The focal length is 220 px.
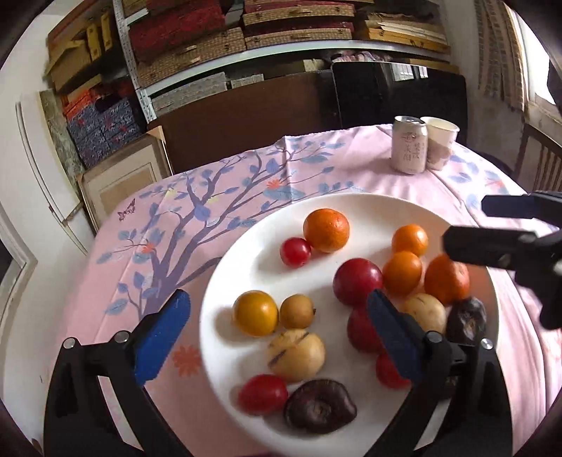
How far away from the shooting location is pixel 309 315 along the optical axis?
153 millimetres

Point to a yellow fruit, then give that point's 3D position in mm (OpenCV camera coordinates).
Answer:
(256, 313), at (-16, 59, 149)

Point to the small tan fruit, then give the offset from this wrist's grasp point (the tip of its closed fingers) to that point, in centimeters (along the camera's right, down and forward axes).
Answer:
(296, 311), offset (1.4, 2.4, 2.2)

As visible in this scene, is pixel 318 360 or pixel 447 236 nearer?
pixel 447 236

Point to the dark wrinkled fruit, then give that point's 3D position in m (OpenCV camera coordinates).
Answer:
(319,405), at (0.025, 0.105, 0.098)

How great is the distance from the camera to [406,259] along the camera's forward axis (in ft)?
0.50

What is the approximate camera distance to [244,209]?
12.72 inches

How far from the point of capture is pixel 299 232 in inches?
9.21

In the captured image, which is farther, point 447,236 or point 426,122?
point 426,122

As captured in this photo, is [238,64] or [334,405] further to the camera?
[238,64]

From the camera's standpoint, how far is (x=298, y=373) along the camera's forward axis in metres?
0.12

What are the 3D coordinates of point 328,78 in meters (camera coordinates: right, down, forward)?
(0.245, -0.747, 0.841)

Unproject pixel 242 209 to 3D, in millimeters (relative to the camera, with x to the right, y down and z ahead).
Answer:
(-54, -34, 324)

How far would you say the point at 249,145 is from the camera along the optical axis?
3.269 ft

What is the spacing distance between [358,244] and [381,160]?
0.22 meters

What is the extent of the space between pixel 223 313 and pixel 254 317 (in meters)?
0.04

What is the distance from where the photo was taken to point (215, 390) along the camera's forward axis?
11.0 centimetres

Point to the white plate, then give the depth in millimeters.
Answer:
(224, 288), 184 millimeters

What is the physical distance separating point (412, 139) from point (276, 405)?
1.202ft

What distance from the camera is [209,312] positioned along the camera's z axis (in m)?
0.16
